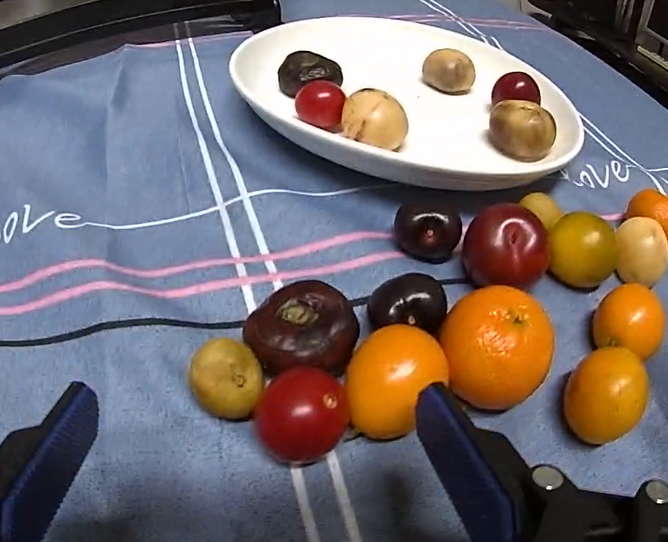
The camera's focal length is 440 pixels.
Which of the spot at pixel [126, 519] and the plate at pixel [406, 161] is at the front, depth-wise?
spot at pixel [126, 519]
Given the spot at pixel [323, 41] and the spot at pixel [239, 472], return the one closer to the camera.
spot at pixel [239, 472]
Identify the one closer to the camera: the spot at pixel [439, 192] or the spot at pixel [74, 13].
spot at pixel [439, 192]
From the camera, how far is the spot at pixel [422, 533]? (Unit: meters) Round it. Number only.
0.13
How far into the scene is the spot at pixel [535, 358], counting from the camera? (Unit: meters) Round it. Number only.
0.14
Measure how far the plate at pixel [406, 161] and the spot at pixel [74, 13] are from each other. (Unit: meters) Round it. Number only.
0.36
